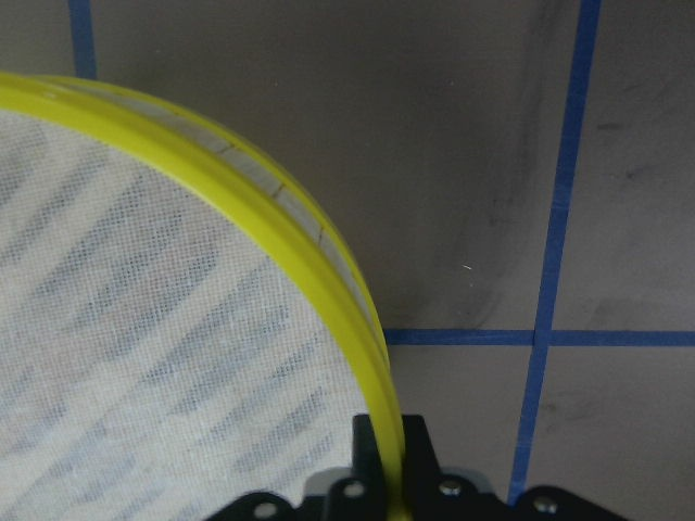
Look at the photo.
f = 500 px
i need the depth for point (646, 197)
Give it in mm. 267 mm
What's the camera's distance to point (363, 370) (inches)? 4.5 in
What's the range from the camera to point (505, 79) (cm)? 24.6 cm
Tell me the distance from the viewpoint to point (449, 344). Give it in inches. 11.3 in
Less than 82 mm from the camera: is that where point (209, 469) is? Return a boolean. false
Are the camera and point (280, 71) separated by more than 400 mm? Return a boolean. false
